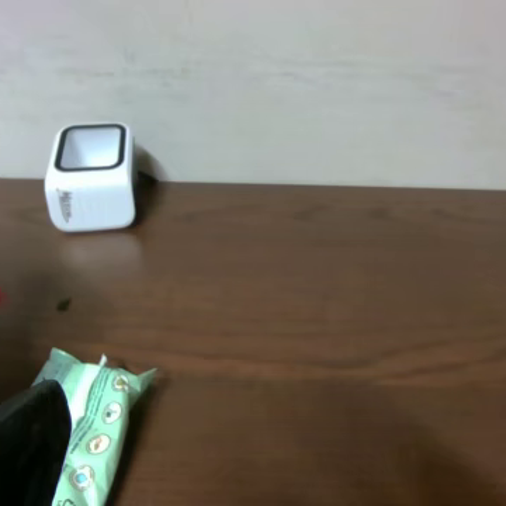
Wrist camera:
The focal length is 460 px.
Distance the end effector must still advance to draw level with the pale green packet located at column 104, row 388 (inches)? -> around 5.3 inches
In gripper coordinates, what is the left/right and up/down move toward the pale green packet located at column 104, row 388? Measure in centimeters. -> 10.8 centimeters to the left and 11.1 centimeters down
